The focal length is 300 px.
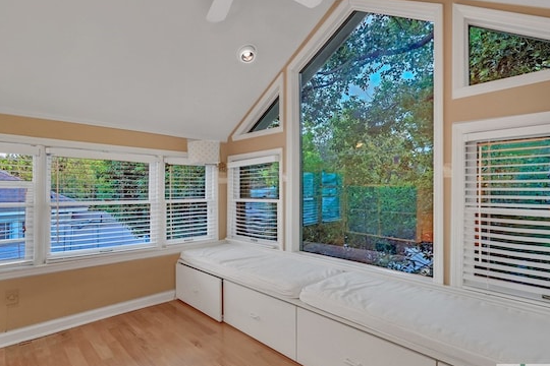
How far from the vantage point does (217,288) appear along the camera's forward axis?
298 centimetres

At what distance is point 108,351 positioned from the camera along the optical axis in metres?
2.48

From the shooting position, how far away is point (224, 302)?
2956mm

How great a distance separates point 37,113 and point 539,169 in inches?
158

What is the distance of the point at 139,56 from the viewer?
2.68 meters

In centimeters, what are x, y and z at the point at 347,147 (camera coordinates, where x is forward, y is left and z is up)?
(299, -72, 34)

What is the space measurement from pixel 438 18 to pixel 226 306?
3.07m

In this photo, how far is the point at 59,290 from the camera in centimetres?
289

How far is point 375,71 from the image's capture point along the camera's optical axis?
111 inches

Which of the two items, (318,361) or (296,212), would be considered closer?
(318,361)

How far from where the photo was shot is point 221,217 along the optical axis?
415 centimetres

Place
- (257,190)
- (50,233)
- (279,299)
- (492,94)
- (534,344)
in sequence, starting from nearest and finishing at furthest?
1. (534,344)
2. (492,94)
3. (279,299)
4. (50,233)
5. (257,190)

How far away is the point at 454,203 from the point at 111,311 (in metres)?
3.43

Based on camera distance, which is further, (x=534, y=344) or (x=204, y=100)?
(x=204, y=100)

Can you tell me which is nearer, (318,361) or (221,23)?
(318,361)

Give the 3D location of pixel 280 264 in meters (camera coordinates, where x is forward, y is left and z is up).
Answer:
(2.94, -0.06, -0.81)

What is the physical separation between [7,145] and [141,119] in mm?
1174

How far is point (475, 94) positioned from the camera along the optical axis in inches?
82.8

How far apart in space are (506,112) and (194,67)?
8.56ft

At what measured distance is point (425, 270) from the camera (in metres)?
2.40

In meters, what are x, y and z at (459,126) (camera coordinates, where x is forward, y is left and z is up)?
(2.15, -1.32, 0.40)

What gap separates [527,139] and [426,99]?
77cm

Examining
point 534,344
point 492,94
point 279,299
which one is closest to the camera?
point 534,344
